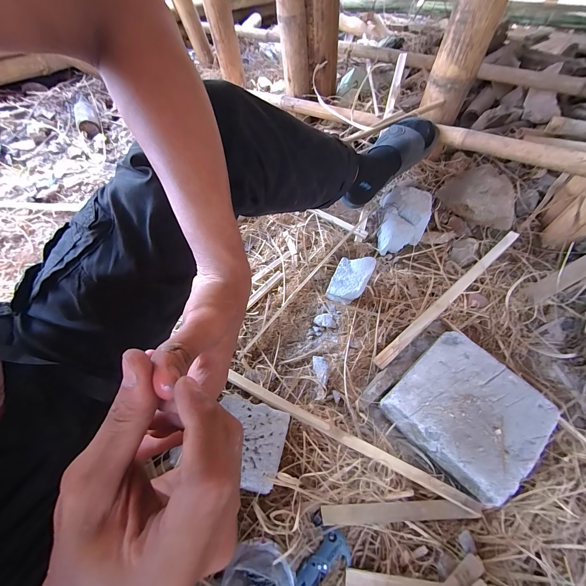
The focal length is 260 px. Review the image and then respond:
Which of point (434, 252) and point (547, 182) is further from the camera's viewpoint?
point (547, 182)

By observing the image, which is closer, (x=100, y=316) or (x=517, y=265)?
(x=100, y=316)

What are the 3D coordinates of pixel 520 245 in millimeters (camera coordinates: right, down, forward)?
(616, -129, 716)

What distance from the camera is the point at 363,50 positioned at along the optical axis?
3.570ft

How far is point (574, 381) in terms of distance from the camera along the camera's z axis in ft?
1.793

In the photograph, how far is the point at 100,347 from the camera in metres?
0.319

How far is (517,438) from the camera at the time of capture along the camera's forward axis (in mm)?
406

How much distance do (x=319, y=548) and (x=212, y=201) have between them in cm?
49.6

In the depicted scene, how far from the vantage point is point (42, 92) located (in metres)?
1.136

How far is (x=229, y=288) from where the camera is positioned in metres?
0.209

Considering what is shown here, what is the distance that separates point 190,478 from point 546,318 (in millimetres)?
803

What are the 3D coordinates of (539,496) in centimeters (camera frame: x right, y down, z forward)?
(37.1, 30.5, 39.7)

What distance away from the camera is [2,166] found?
869 mm

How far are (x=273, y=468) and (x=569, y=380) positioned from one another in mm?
627

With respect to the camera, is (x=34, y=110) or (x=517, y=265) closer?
(x=517, y=265)

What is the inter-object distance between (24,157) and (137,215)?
1.080 m

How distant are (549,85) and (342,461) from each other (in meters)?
1.390

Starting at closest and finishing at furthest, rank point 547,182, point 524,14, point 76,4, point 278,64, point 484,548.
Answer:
1. point 76,4
2. point 484,548
3. point 547,182
4. point 278,64
5. point 524,14

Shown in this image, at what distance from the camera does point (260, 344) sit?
1.839 feet

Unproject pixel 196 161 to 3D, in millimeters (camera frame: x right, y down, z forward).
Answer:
(-79, -108, 217)

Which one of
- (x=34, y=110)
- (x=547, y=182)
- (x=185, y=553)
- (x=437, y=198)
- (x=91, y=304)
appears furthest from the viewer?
(x=34, y=110)

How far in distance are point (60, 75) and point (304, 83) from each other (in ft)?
3.857

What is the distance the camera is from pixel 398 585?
0.350m
